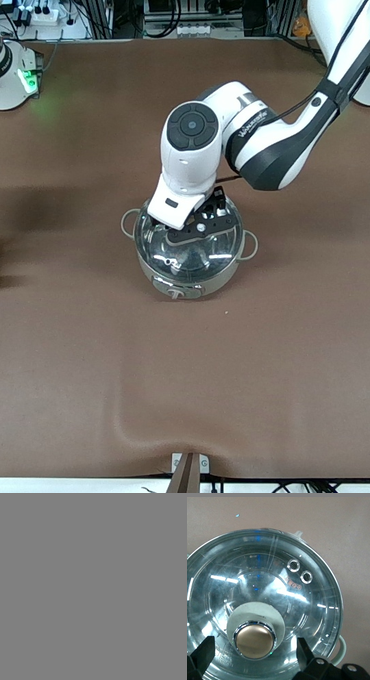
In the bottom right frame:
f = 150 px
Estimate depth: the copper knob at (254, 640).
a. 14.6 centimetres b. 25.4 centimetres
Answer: a. 14.6 centimetres
